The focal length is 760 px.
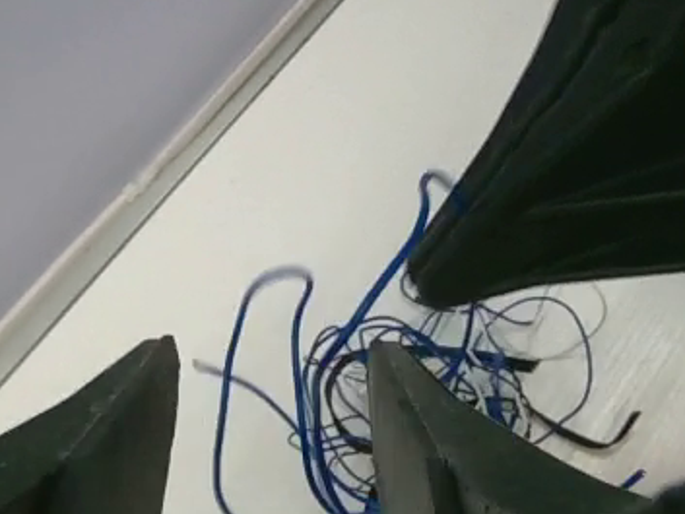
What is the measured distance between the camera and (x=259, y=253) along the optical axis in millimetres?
536

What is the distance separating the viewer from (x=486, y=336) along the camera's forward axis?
0.470 meters

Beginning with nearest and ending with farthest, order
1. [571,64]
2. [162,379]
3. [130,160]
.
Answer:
[162,379] < [571,64] < [130,160]

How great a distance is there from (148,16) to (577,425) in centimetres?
40.0

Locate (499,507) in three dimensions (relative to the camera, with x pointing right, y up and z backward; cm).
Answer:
(1.4, -2.2, -6.7)

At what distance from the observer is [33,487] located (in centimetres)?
7.5

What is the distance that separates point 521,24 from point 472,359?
0.281 metres

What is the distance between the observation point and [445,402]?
105 mm

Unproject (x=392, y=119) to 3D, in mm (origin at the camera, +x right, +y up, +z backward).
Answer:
(37, 103, -573)

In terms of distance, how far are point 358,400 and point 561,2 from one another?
0.320 m

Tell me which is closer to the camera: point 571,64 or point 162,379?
point 162,379

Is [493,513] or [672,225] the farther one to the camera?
[672,225]

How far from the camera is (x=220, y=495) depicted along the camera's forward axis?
45.2 cm

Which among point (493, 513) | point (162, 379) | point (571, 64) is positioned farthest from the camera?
point (571, 64)

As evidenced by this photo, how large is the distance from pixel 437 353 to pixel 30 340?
0.981ft

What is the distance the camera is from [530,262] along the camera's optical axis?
0.196 m

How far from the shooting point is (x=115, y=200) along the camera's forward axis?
1.959 ft

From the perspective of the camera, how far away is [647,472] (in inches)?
16.23

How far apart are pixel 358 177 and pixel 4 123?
0.798ft

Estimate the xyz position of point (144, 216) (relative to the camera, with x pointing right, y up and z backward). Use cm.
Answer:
(-15.4, 3.2, -58.4)

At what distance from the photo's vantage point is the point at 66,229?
57.2 centimetres

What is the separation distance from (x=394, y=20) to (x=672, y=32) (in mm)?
489

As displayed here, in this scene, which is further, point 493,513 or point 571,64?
point 571,64
